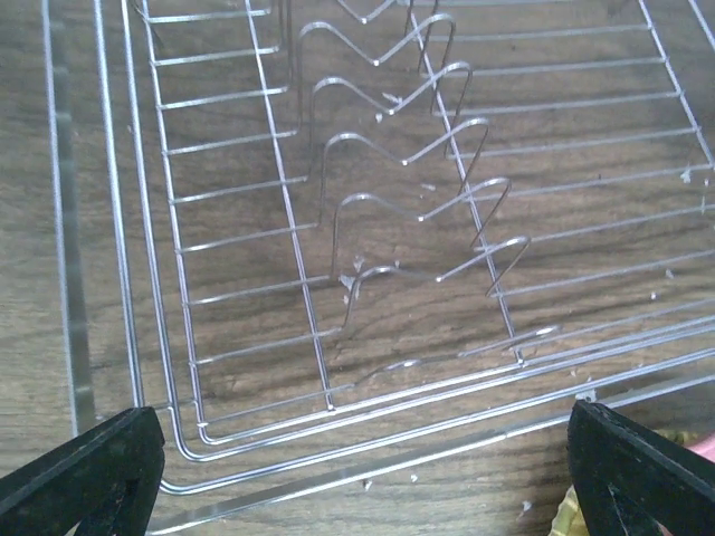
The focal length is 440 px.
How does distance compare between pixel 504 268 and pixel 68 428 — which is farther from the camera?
pixel 504 268

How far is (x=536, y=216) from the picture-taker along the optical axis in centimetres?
30.2

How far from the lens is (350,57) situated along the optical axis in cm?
31.4

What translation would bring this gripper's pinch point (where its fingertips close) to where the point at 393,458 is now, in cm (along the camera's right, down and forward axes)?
(1.7, 7.0, 15.1)

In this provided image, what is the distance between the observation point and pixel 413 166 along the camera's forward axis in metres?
0.298

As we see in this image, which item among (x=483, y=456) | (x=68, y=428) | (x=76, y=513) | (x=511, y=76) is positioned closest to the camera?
(x=76, y=513)

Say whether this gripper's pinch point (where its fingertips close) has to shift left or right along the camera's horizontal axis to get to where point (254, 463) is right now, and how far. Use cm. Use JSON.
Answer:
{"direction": "left", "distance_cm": 5.9}

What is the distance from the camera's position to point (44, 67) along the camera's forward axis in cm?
27.6

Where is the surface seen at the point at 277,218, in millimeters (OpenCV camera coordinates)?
(-53, -33, 273)

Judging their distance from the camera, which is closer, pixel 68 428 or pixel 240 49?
pixel 68 428

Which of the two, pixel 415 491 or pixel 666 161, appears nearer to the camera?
pixel 415 491

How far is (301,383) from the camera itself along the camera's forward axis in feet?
0.817

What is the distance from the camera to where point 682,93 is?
0.355 m

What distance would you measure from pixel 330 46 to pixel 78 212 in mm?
201

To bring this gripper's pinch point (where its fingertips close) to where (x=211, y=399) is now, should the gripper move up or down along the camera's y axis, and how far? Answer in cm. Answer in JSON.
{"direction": "down", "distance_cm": 3.5}

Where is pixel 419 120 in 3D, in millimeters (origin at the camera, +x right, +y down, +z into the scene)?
(41, -107, 309)

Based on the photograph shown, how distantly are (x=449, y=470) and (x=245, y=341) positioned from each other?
0.138 meters

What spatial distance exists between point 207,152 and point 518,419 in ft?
0.835

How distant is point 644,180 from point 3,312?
42.6 centimetres

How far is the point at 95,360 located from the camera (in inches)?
9.27

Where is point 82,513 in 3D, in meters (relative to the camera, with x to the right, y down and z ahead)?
(-0.045, 0.039, 0.070)

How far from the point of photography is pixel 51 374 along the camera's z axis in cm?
23.0

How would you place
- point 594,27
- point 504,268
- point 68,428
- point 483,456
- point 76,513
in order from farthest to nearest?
point 594,27 → point 504,268 → point 483,456 → point 68,428 → point 76,513

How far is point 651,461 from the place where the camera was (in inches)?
2.64

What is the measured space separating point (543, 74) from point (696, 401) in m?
0.257

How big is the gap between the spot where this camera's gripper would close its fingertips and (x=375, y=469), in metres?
0.166

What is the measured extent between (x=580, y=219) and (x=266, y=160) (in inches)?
8.67
